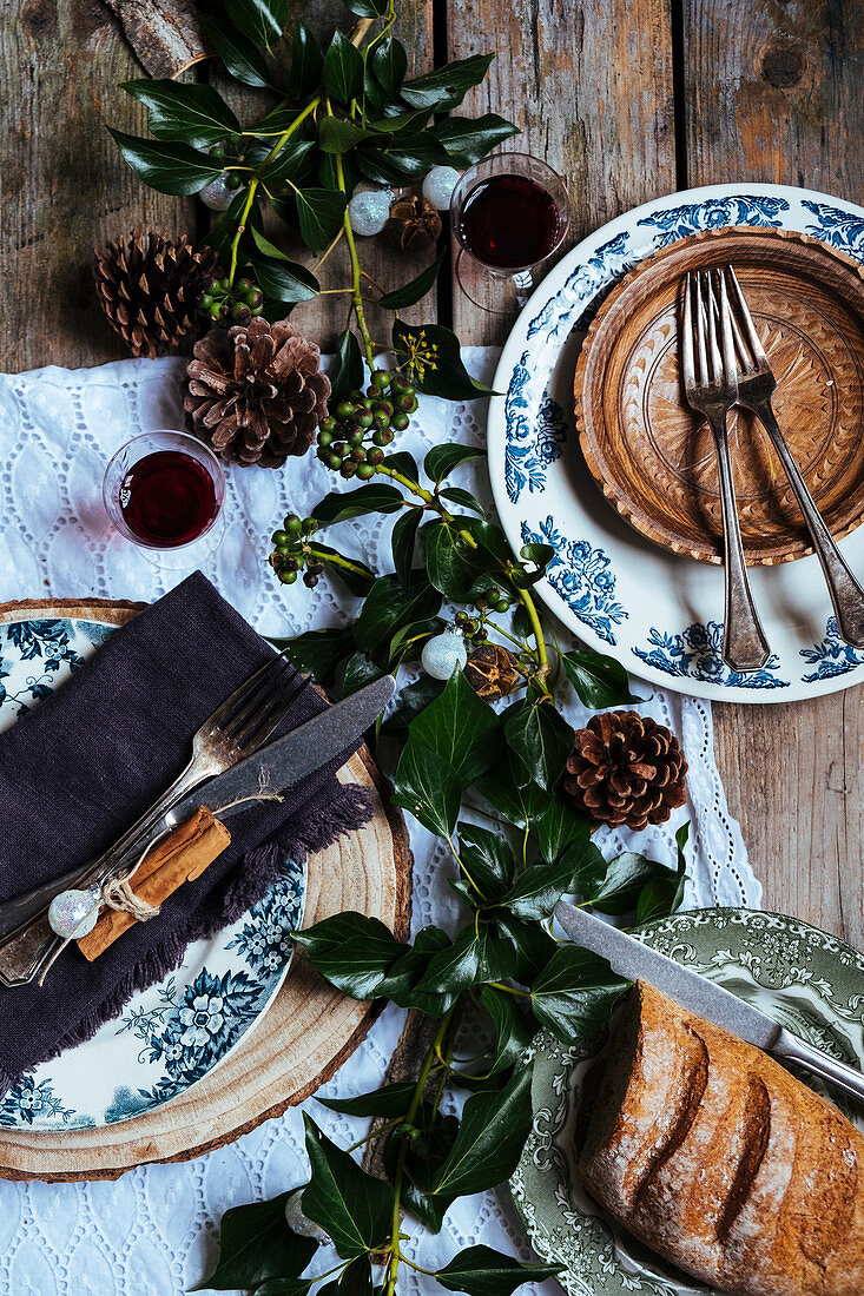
Based on this photo, what's the distance between the silver fork at [712, 410] and point [153, 793]?
Straight line: 13.1 inches.

In the actual world, the pine cone at [256, 391] is how far from point [843, 84]?
My estimate is 13.9 inches.

Q: distance between the glass of red wine at [507, 224] and the cinnamon stick at [163, 875]?
It comes to 14.2 inches.

What's the distance from my viewpoint to the ivy leaf at [345, 1197]?
Depth: 24.1 inches.

